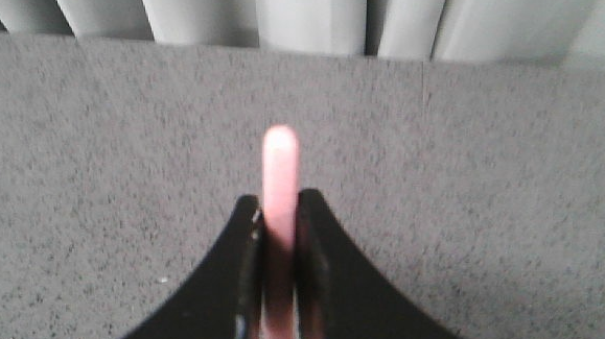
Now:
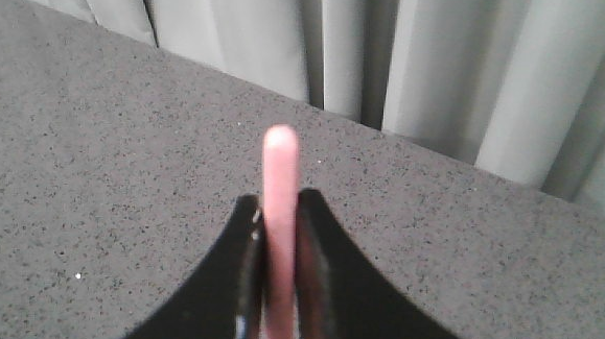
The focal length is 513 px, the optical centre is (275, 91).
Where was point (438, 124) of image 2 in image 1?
[116, 12]
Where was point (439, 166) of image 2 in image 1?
[116, 50]
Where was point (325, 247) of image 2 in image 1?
on the gripper
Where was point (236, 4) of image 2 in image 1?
out of view
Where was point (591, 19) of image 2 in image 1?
out of view
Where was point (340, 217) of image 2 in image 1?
[16, 128]
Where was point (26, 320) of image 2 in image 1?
out of view
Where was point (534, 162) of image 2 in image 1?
[190, 20]
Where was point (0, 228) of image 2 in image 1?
out of view
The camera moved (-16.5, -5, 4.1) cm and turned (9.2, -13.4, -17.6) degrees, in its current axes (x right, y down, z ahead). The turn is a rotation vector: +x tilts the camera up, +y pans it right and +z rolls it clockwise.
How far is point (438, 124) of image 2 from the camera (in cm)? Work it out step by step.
Match in image 1: (116, 12)
Lens distortion: small
Without the rotation = (116, 12) rotated by (-9.2, 13.4, 17.6) degrees = (258, 71)
Shift in x = 258 - 438 = -180 px
Pixels from centre = 258 - 275 = -17 px
Depth = (focal length × move right - pixels from centre × move ahead) / shift = (513 × (-16.5) - (-17) × 4.1) / (-180) = (-8464.5 - (-69.7)) / (-180) = -8394.8 / (-180) = 46.6 cm
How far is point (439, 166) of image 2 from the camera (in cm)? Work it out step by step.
Match in image 1: (116, 50)
Lens distortion: small
Without the rotation = (116, 50) rotated by (-9.2, 13.4, 17.6) degrees = (246, 105)
Shift in x = 246 - 439 = -193 px
Pixels from centre = 246 - 275 = -29 px
Depth = (focal length × move right - pixels from centre × move ahead) / shift = (513 × (-16.5) - (-29) × 4.1) / (-193) = (-8464.5 - (-118.9)) / (-193) = -8345.6 / (-193) = 43.2 cm
